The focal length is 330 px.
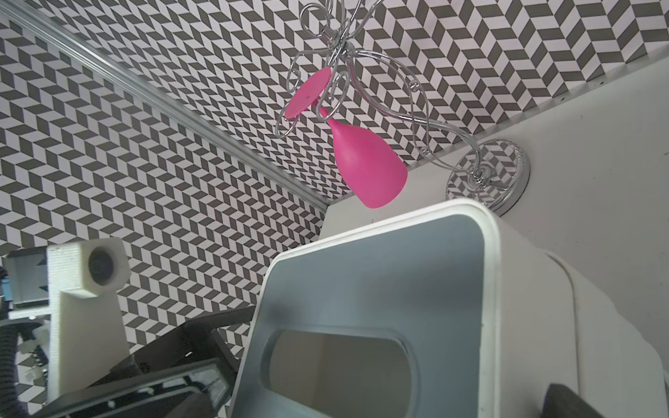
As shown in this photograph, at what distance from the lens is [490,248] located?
0.326 feet

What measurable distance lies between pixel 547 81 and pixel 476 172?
161mm

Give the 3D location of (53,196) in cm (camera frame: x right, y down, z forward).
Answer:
(-54.0, -2.2, 65.7)

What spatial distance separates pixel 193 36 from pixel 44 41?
0.333m

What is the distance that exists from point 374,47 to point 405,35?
0.054 metres

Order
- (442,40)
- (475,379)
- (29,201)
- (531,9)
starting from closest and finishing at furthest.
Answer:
(475,379), (531,9), (442,40), (29,201)

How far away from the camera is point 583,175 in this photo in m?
0.416

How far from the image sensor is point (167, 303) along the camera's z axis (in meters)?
0.730

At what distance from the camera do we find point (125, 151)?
749mm

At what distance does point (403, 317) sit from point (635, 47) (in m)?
0.534

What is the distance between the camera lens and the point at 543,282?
0.109 m

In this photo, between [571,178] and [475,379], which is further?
[571,178]

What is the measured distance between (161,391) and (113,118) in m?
0.756

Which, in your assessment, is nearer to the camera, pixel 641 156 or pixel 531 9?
pixel 641 156

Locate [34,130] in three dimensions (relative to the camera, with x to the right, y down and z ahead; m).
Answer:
(-0.577, -0.140, 0.663)

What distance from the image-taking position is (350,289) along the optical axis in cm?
14.4

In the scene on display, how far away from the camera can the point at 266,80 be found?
2.209ft

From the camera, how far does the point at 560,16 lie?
0.422 meters

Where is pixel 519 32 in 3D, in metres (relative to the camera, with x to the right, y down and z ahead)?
(0.261, -0.230, 0.454)

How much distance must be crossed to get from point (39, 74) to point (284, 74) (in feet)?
1.614

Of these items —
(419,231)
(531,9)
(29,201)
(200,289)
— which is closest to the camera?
(419,231)

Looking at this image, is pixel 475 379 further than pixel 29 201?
No

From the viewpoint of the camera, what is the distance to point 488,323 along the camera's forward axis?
0.091m
